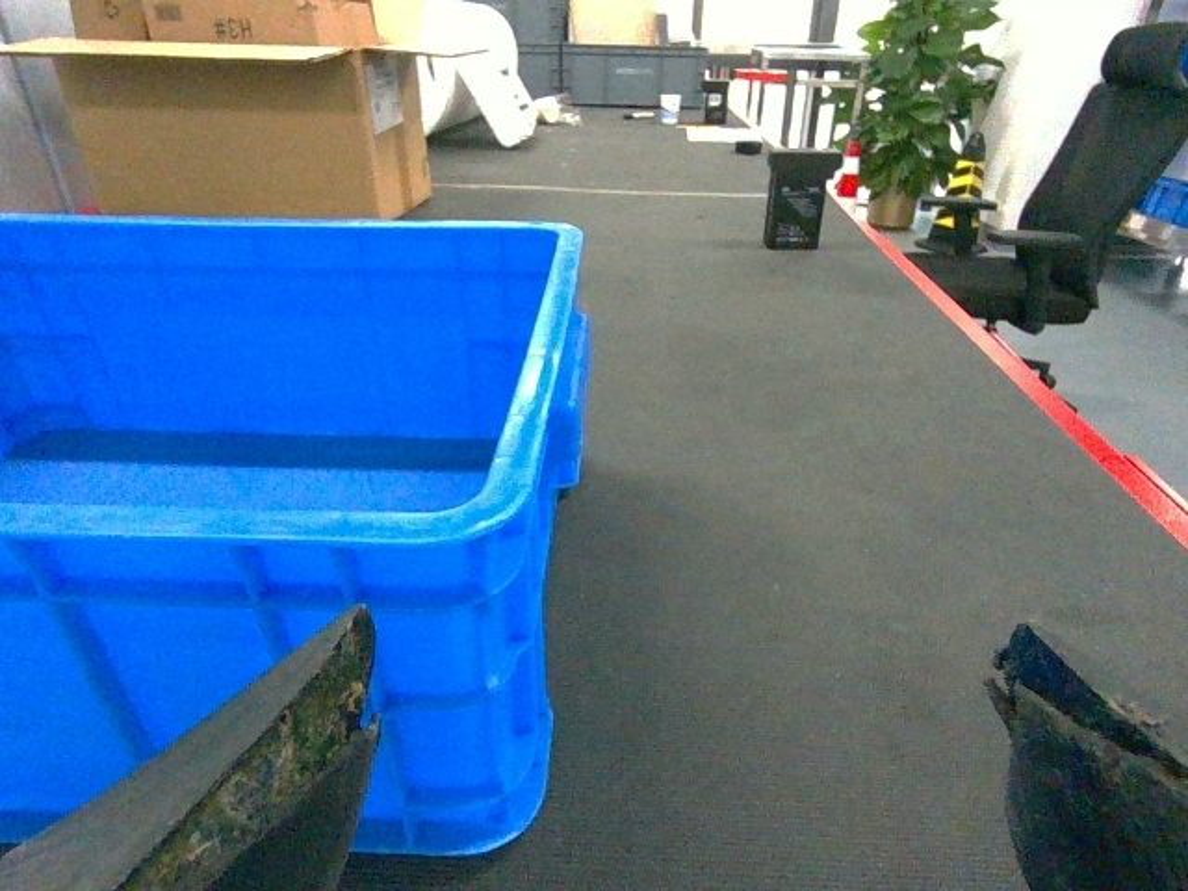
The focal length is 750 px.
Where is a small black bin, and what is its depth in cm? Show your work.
Position in the image: (802, 171)
Endpoints: (798, 248), (805, 149)
Span in pixels = sqrt((805 - 798)^2 + (248 - 149)^2) = 99 px
Physical span ≈ 13.2 cm
Distance = focal length * physical span / span in pixels = 750 * 13.2 / 99 = 100.0 cm
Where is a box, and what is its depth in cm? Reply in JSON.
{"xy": [270, 426], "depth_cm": 54.9}
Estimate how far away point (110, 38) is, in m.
1.071
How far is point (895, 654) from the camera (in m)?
0.394
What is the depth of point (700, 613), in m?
0.419
